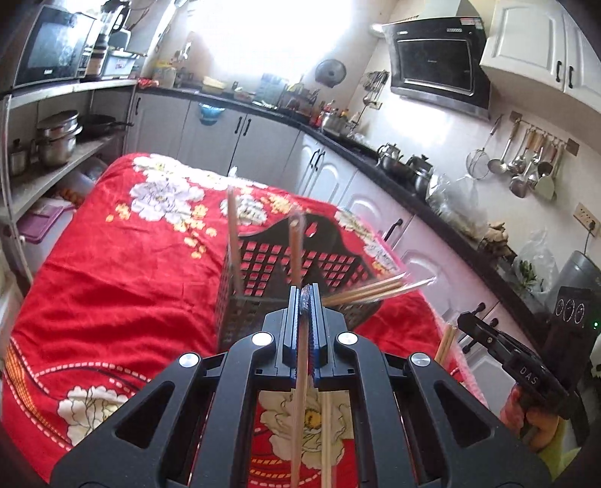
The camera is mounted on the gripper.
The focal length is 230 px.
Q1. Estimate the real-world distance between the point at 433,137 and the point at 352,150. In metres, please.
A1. 0.564 metres

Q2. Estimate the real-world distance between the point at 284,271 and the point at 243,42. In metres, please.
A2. 2.252 metres

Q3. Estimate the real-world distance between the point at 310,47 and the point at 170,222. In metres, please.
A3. 2.249 metres

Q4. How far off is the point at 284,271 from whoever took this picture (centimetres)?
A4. 25.1 centimetres

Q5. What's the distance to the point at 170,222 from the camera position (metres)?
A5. 0.381 metres

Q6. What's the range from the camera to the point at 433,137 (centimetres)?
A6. 117.8 centimetres

